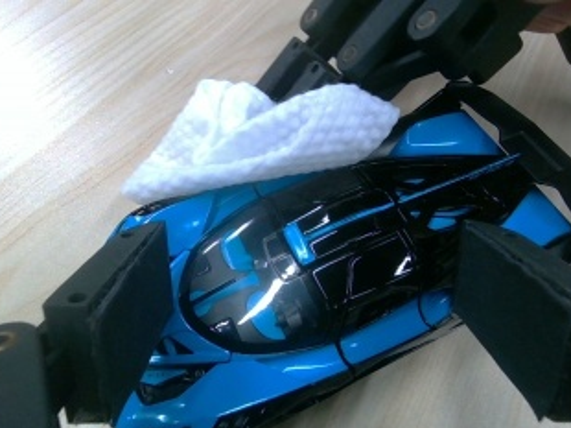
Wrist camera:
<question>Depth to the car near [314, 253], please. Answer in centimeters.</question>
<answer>9.9 centimeters</answer>
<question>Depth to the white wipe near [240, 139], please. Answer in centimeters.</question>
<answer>11.3 centimeters</answer>
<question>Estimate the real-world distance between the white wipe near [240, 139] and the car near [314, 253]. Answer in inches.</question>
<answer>1.5 inches</answer>
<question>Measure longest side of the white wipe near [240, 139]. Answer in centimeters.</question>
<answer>6.9 centimeters</answer>
